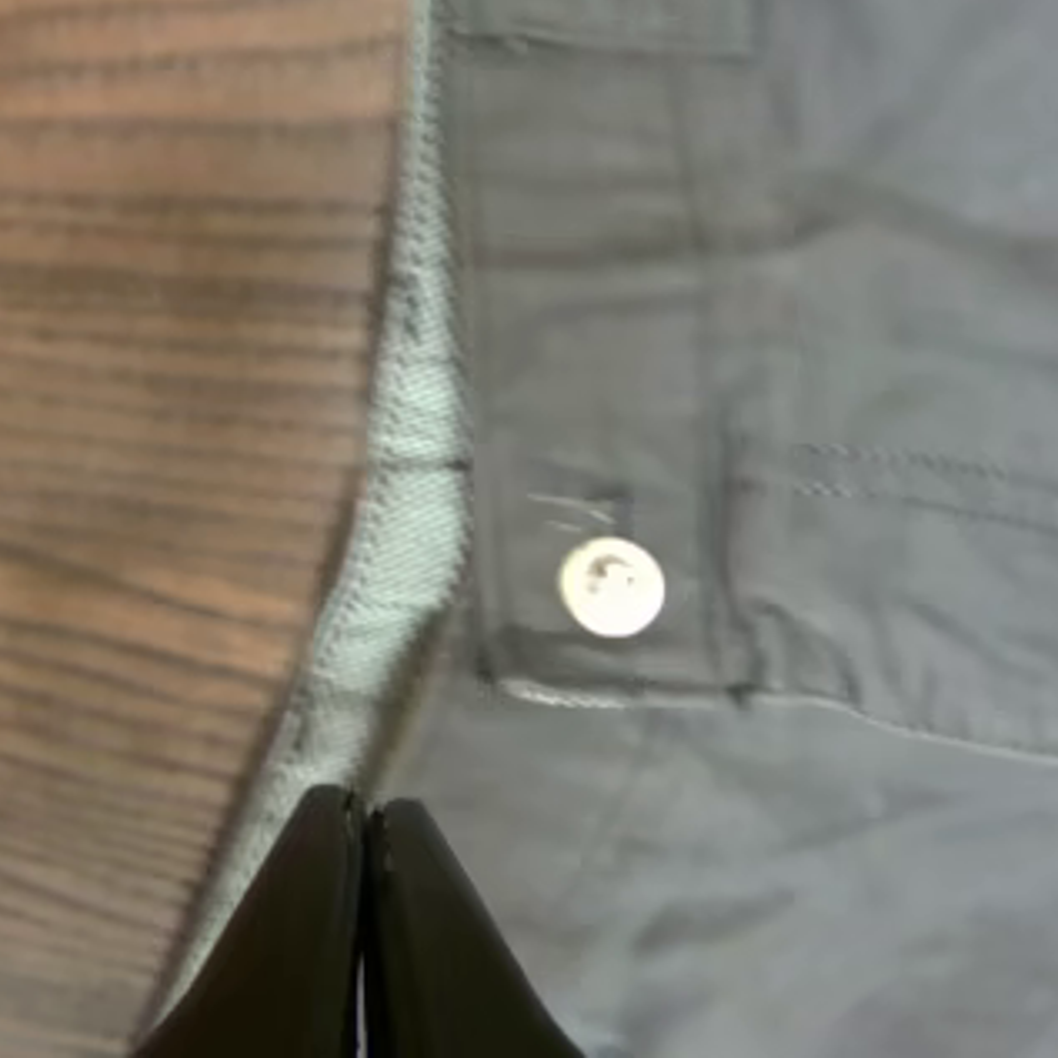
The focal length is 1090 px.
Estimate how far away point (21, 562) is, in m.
0.176
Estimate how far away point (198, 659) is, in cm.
17.9
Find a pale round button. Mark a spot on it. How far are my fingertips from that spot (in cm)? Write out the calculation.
Where the fingertips would meet: pixel (361, 844), depth: about 9.5 cm
Pale round button: pixel (609, 572), depth: about 18.1 cm
Forward = object depth - fingertip depth = 18.1 - 9.5 = 8.6 cm
Right of the fingertips: about 4.1 cm
Down from the fingertips: about -1.5 cm
Straight-line distance = sqrt(forward^2 + right^2 + down^2) = sqrt(8.6^2 + 4.1^2 + (-1.5)^2) = 9.6 cm
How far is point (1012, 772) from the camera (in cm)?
18.6
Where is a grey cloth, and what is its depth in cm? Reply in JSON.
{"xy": [936, 138], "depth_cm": 18.0}
